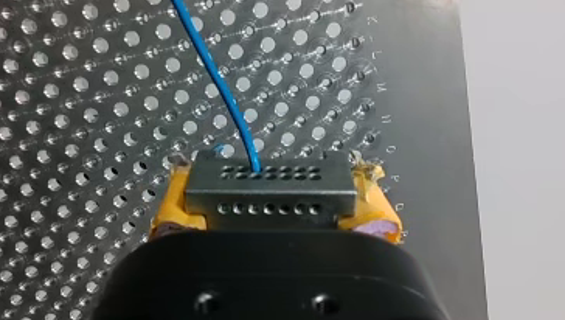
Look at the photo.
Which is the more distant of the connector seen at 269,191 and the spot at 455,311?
The spot at 455,311
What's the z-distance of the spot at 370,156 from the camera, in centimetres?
30.4 centimetres
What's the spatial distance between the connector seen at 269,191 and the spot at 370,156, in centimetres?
19.7 centimetres
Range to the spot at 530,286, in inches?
13.5 inches
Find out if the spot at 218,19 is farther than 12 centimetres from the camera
Yes
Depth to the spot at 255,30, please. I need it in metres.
0.281 metres
